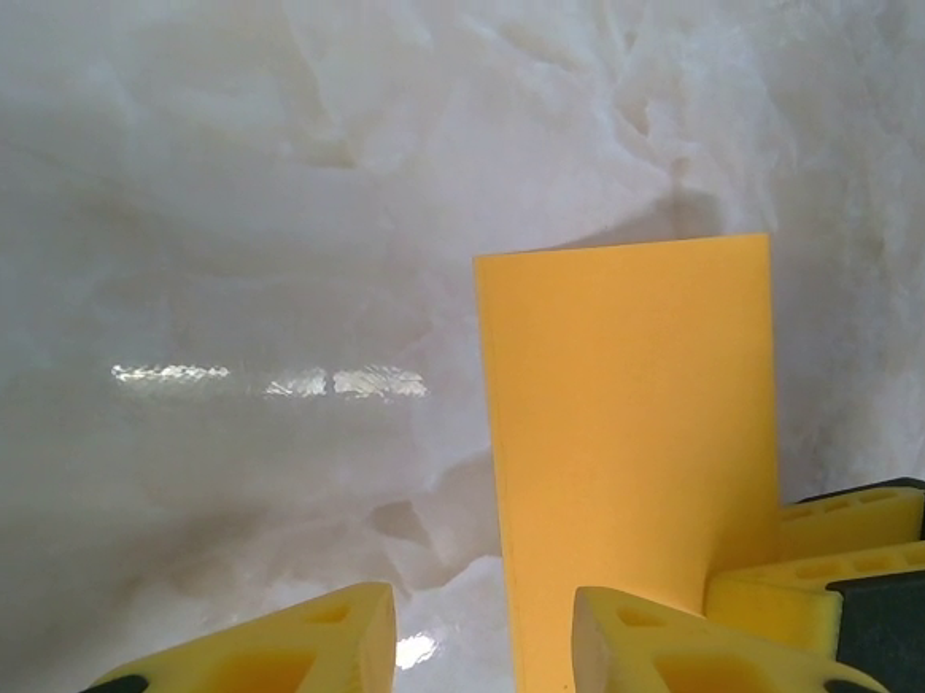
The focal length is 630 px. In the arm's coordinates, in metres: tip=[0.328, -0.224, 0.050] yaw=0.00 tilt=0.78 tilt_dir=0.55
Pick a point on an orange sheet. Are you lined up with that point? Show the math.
Orange sheet: at (630, 353)
Going straight down, the gripper lands at: (363, 550)
Offset right in the image ≈ 0.073 m
Offset up in the image ≈ 0.038 m
Image right, in the arm's axes = (cos(yaw), sin(yaw)) = (cos(0.00), sin(0.00)) = (1.000, 0.000)
Image up, in the arm's axes = (-sin(yaw), cos(yaw)) = (0.000, 1.000)
Move = offset right × image right + offset up × image up = 0.073 × (1.000, 0.000) + 0.038 × (0.000, 1.000) = (0.073, 0.038) m
Target = tip + move = (0.328, -0.224) + (0.073, 0.038) = (0.401, -0.186) m
Distance to move = √(0.073² + 0.038²) = 0.082 m
Lined up (within 0.02 m)? 0.082 ≥ 0.02, so no
